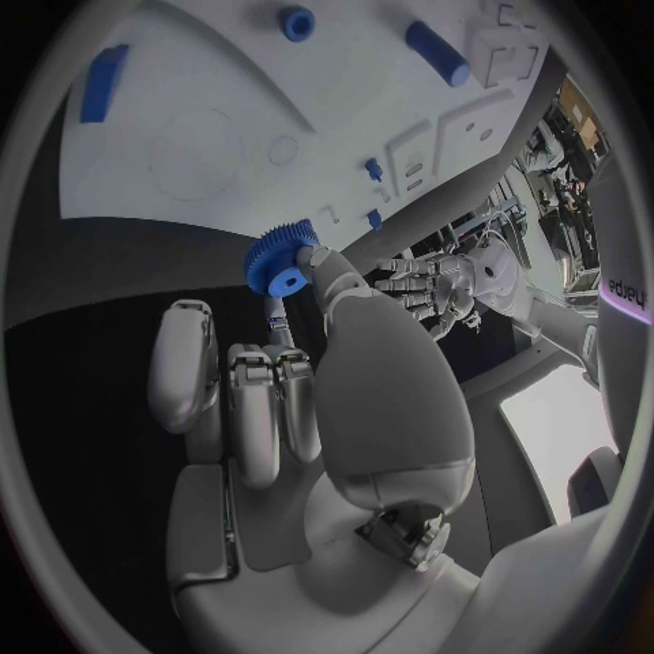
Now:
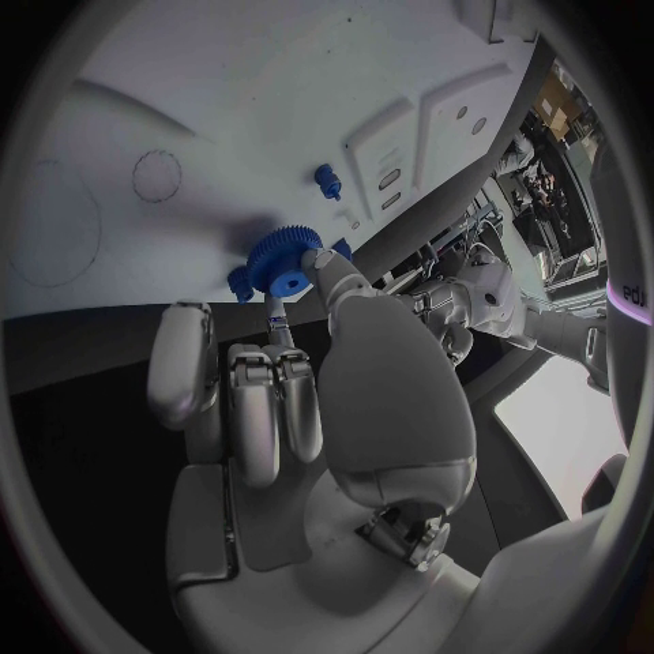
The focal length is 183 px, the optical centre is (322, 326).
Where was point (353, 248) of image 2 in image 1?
[383, 218]
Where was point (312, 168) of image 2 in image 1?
[364, 160]
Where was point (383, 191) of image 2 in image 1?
[409, 177]
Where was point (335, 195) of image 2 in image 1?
[378, 178]
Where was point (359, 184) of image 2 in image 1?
[392, 172]
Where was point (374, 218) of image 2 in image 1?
[401, 196]
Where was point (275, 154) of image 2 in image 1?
[346, 150]
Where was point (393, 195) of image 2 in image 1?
[416, 181]
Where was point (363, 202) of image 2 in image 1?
[394, 184]
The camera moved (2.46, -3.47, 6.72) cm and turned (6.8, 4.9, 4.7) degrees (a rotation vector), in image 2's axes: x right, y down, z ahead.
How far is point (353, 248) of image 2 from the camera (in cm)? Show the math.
Match in image 1: (383, 218)
Lens distortion: too large to triangulate
Depth by eye ≈ 25.5 cm
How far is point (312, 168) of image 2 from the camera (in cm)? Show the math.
Match in image 1: (364, 160)
Lens distortion: too large to triangulate
Depth by eye ≈ 10.2 cm
